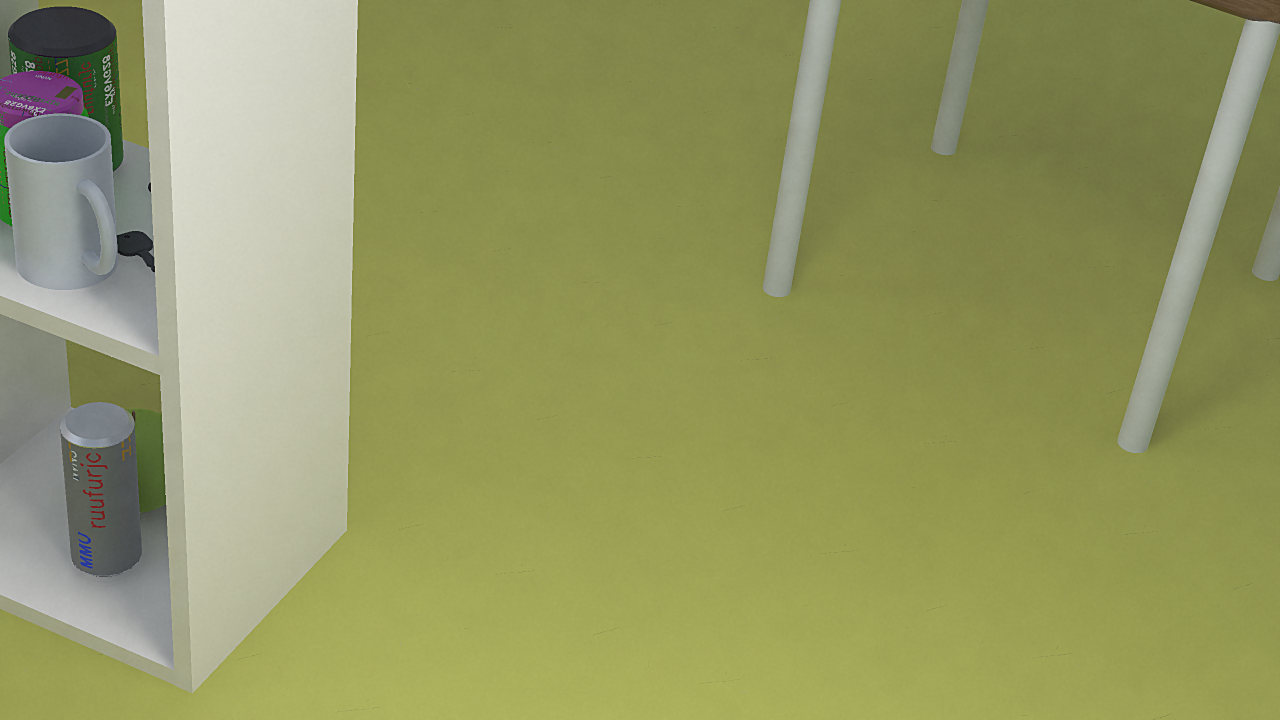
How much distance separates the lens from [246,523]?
1447 mm

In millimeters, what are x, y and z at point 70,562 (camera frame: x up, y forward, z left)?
(-156, 1533, 439)

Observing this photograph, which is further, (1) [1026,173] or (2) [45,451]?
(1) [1026,173]

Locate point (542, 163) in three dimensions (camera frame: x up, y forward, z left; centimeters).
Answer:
(21.0, 213.0, 10.4)

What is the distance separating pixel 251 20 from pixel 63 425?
0.390 metres

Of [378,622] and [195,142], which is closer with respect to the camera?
[195,142]

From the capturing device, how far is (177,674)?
1452mm

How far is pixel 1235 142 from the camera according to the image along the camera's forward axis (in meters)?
1.626

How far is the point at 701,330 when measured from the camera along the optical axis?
1.904 metres

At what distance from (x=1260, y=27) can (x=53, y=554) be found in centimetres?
102.9

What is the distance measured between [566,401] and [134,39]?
80.3 cm

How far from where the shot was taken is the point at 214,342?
4.320ft

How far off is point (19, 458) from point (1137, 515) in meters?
0.951

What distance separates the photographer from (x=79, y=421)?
4.793 feet

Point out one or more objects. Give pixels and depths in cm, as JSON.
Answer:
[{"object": "can", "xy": [101, 488], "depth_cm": 146.8}]

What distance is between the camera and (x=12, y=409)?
1.610 metres

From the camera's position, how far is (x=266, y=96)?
1275 millimetres

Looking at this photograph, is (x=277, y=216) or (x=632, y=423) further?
(x=632, y=423)
